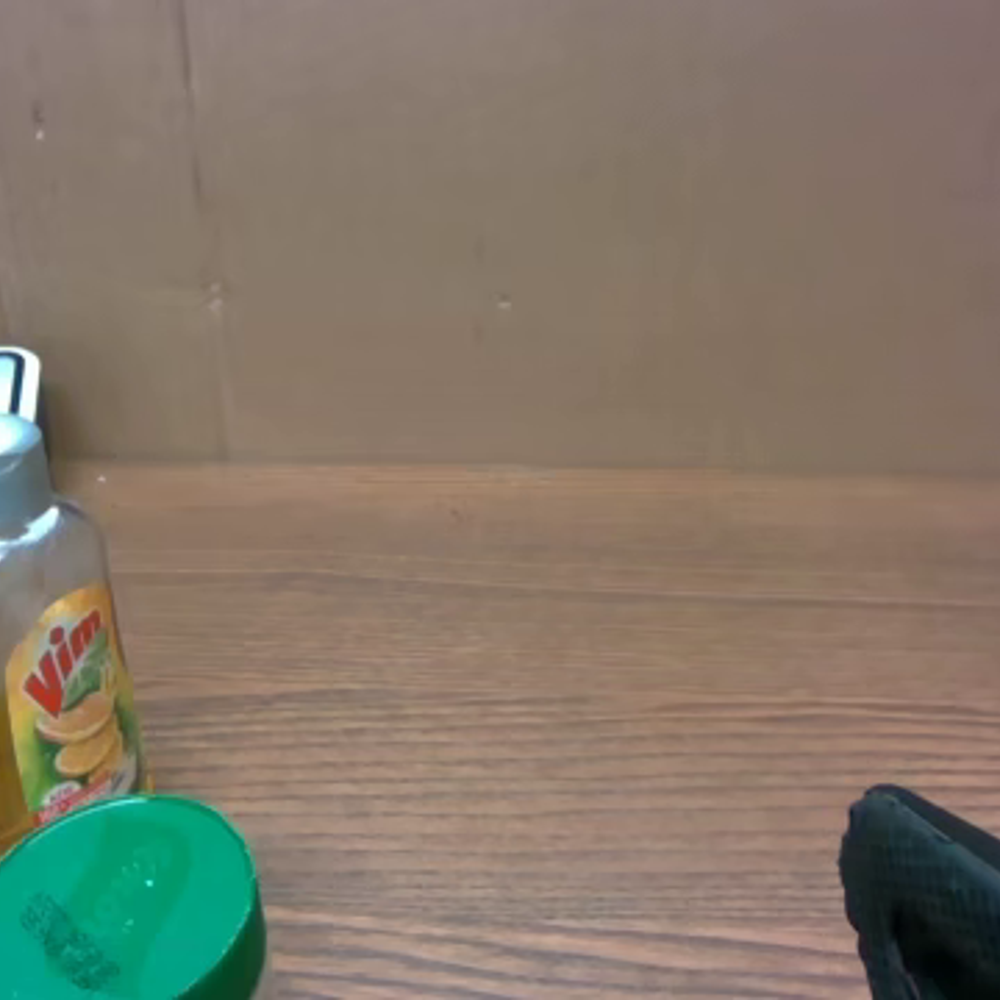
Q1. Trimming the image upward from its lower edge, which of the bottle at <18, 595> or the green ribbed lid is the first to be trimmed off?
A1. The green ribbed lid

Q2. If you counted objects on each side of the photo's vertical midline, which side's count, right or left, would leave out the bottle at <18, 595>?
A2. Right

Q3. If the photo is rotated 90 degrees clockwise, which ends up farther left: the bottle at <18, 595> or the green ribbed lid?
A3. The green ribbed lid

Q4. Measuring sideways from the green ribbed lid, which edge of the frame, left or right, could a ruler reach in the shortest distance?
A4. Left

